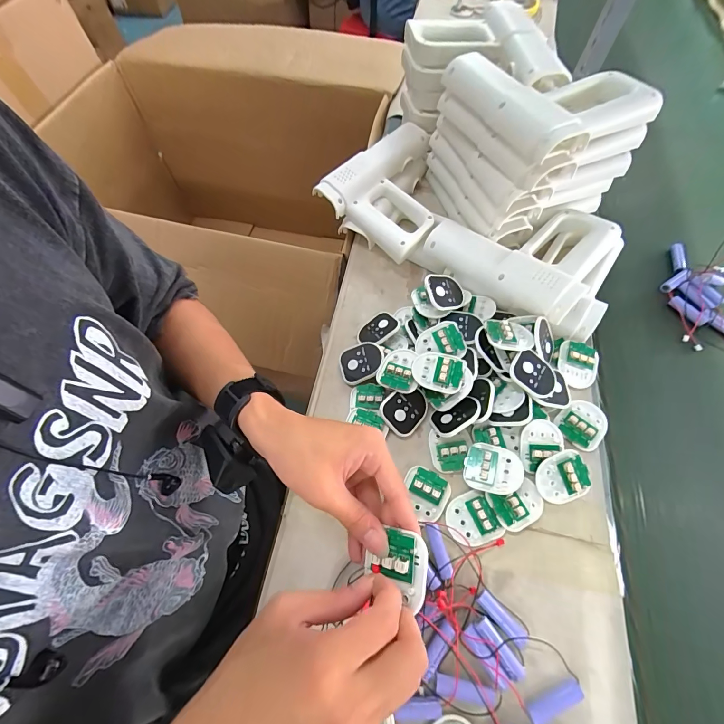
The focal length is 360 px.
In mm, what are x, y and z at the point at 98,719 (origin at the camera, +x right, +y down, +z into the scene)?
(-191, 258, 258)

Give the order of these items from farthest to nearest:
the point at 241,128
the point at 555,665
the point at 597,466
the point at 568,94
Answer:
1. the point at 241,128
2. the point at 568,94
3. the point at 597,466
4. the point at 555,665

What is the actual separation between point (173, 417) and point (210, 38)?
1.092 m

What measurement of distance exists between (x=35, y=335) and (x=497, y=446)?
0.394m

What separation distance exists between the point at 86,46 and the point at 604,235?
1.127 meters

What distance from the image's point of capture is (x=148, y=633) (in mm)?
300

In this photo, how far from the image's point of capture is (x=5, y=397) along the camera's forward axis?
17.3cm

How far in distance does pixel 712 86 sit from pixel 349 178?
893mm

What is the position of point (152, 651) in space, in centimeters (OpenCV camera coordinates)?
(-17.9, 24.8, 30.6)

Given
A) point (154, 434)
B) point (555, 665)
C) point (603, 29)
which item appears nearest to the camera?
point (154, 434)

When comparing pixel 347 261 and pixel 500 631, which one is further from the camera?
pixel 347 261

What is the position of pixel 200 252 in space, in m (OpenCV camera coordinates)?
(-0.260, -0.176, 0.578)

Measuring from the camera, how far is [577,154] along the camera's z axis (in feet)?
1.409

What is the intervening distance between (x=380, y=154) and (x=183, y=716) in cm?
63.1

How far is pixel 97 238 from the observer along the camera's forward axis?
273 mm

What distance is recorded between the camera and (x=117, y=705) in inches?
10.85

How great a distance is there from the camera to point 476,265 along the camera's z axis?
47.0cm

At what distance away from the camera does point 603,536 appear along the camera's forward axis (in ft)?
1.186

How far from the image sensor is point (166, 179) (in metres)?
1.061

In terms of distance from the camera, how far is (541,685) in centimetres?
30.9

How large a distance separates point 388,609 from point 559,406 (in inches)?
11.90

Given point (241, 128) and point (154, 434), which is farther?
point (241, 128)
